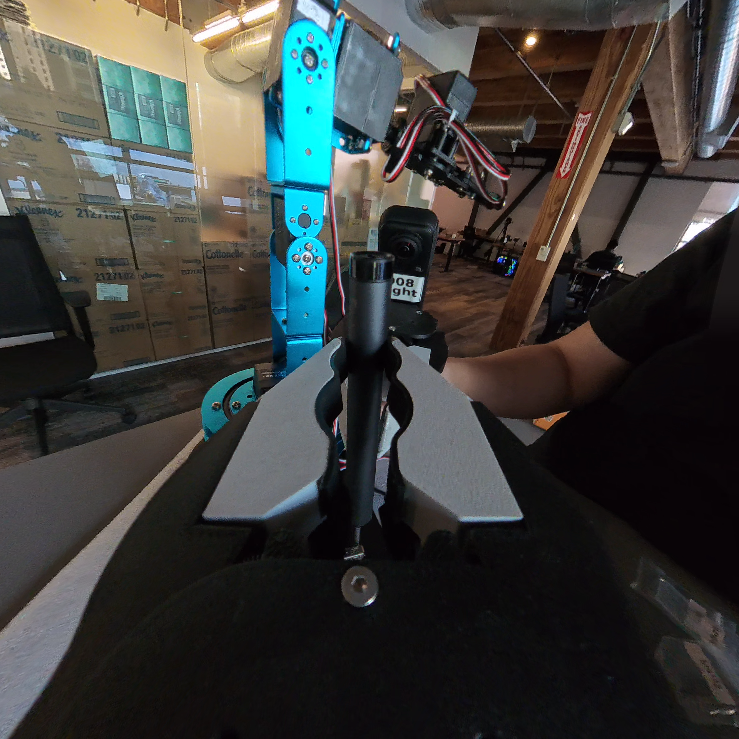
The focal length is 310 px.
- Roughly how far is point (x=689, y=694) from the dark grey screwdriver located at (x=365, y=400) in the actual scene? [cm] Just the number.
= 28.1
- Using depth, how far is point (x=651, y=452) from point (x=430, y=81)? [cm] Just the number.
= 37.5
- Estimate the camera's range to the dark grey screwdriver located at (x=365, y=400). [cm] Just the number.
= 14.1
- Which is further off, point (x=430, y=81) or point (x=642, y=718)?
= point (x=430, y=81)
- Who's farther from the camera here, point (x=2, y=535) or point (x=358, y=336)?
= point (x=2, y=535)
